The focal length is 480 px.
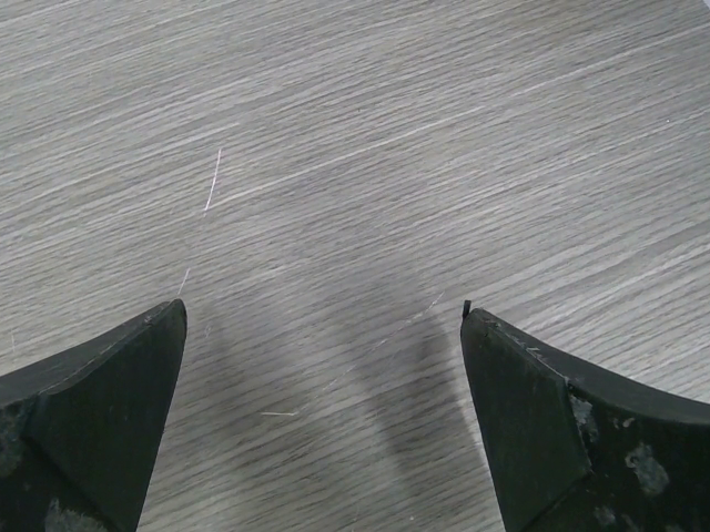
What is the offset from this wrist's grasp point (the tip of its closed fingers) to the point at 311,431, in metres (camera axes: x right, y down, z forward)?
(-0.004, 0.039, 0.013)

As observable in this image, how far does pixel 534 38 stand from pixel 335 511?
0.214 meters

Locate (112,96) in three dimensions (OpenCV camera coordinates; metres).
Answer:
(-0.106, -0.074, 0.204)

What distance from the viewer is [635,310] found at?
181mm

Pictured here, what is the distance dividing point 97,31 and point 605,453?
0.252 metres

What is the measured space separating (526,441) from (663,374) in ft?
0.326

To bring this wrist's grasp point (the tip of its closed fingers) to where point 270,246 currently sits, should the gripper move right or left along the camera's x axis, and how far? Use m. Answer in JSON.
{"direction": "left", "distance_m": 0.022}

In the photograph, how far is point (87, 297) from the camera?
17.4 cm

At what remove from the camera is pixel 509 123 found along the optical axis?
8.09 inches

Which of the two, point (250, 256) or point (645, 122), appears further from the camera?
point (645, 122)

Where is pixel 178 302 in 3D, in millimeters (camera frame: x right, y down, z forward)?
(-60, 12, 159)

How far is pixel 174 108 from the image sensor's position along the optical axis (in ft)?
0.665

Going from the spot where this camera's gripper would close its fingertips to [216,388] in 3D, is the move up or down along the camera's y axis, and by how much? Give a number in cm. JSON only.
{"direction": "down", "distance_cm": 2.6}

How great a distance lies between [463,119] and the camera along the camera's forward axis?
205 millimetres

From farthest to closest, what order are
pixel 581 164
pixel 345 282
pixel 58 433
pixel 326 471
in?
pixel 581 164, pixel 345 282, pixel 326 471, pixel 58 433

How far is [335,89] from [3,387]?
6.67 inches

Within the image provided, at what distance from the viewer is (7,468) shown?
67 millimetres

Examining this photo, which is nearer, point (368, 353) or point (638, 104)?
point (368, 353)

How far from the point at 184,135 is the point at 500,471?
0.170 meters

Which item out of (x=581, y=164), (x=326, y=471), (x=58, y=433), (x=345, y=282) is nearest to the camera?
(x=58, y=433)

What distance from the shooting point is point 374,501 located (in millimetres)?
156

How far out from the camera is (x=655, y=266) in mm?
187

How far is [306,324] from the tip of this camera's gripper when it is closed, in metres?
0.026

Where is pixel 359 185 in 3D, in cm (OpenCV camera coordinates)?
(0.2, -3.2, 19.3)

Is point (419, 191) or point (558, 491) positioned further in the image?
point (419, 191)

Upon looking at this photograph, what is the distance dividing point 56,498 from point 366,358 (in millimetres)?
108

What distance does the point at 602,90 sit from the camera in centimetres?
21.3
